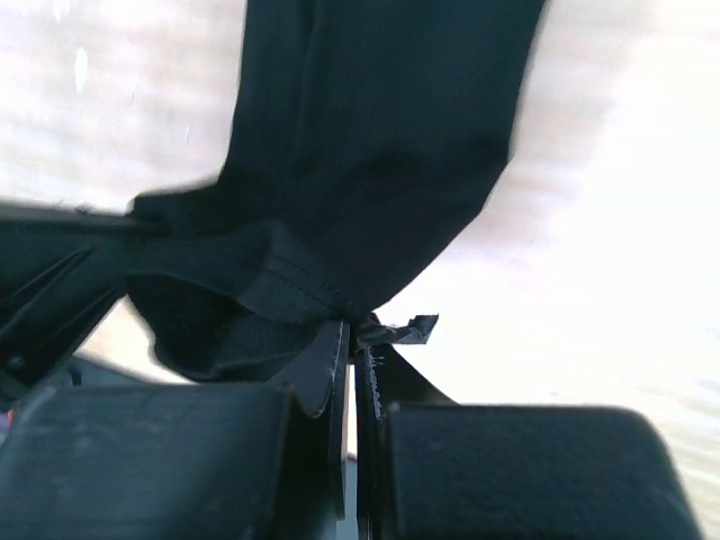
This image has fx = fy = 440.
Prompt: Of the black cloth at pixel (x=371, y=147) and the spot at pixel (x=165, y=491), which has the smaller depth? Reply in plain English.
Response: When the black cloth at pixel (x=371, y=147) and the spot at pixel (x=165, y=491) are compared by distance to the camera, the closer is the spot at pixel (x=165, y=491).

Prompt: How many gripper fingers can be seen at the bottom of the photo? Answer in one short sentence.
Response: There are two gripper fingers.

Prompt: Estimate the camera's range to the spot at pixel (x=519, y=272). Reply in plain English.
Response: The spot at pixel (x=519, y=272) is at a depth of 24.8 centimetres.

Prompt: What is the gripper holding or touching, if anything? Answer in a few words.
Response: A dark piece of fabric

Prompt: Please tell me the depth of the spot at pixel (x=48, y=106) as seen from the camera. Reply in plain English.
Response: Along the camera's viewing axis, the spot at pixel (x=48, y=106) is 31.1 centimetres out.

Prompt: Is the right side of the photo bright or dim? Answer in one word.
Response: Bright

